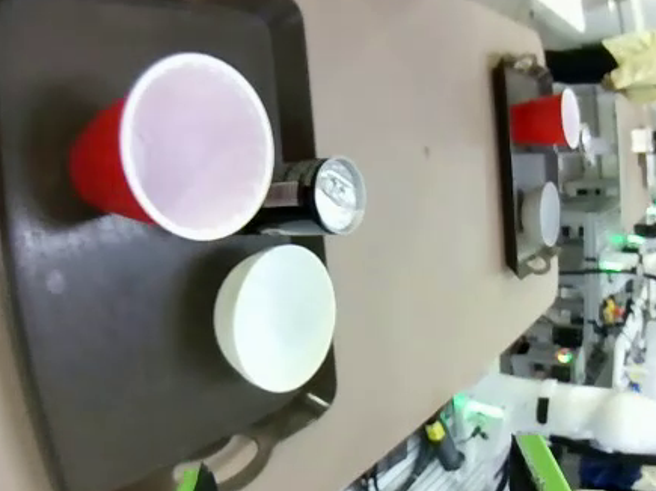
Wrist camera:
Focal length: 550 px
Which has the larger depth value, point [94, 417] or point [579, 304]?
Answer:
Point [579, 304]
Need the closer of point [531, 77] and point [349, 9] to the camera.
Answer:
Point [349, 9]
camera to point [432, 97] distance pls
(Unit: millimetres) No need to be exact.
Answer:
702 millimetres
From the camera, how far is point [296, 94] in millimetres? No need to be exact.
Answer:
483 millimetres
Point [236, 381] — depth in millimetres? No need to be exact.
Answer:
464 millimetres
